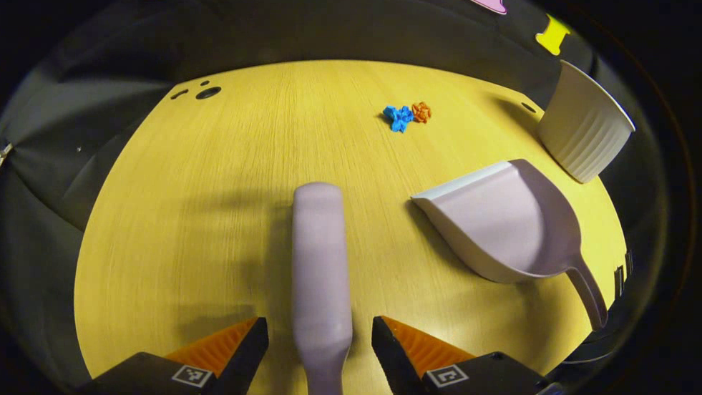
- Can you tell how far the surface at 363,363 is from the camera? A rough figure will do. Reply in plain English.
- Close to 14 centimetres.
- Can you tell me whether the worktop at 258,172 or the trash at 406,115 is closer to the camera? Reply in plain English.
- The worktop is nearer.
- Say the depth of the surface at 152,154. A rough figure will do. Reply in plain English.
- Maybe 24 centimetres.
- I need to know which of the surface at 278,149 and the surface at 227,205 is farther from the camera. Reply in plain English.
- The more distant is the surface at 278,149.
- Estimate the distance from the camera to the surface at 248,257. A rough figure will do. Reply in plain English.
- Depth: 18 centimetres.
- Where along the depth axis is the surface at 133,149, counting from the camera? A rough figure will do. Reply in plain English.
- It's roughly 25 centimetres from the lens.
